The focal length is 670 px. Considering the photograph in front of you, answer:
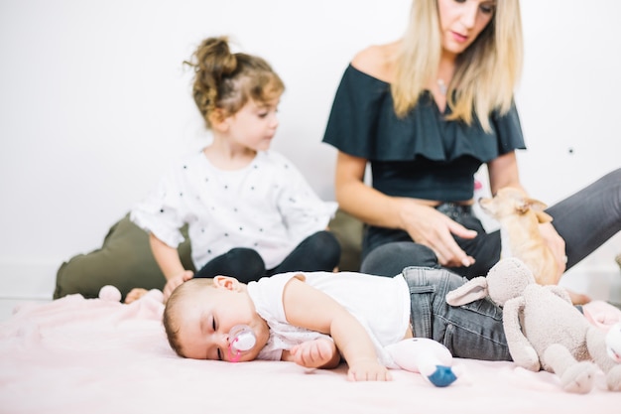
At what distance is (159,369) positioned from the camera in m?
1.05

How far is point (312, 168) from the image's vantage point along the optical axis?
87.1 inches

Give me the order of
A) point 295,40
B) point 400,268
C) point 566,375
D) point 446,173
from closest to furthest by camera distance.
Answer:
1. point 566,375
2. point 400,268
3. point 446,173
4. point 295,40

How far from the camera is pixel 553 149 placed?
2240mm

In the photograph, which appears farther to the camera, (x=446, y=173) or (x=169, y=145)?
(x=169, y=145)

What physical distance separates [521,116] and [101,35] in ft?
4.62

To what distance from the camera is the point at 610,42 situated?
2.19 m

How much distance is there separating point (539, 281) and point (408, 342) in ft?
1.42

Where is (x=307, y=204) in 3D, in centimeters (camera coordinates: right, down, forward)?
(-1, -1, 183)

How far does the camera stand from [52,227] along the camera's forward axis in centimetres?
226

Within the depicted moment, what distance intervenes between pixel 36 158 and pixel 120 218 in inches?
13.8

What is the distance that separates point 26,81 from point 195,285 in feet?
4.56

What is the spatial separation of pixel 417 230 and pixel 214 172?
0.59m

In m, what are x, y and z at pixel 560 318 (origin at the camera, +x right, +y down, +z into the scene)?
(0.38, 0.17, 1.01)

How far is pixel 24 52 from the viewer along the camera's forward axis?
222 cm

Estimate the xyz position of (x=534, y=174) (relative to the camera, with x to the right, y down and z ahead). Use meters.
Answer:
(0.75, -0.11, 2.24)

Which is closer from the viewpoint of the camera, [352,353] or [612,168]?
[352,353]

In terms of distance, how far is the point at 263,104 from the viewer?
1773 mm

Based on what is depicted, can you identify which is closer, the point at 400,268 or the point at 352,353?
the point at 352,353

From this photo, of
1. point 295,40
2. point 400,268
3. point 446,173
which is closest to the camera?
point 400,268

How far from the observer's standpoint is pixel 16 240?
7.40 ft

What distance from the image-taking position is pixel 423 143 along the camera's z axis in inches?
65.1

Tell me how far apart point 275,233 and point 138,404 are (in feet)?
3.13
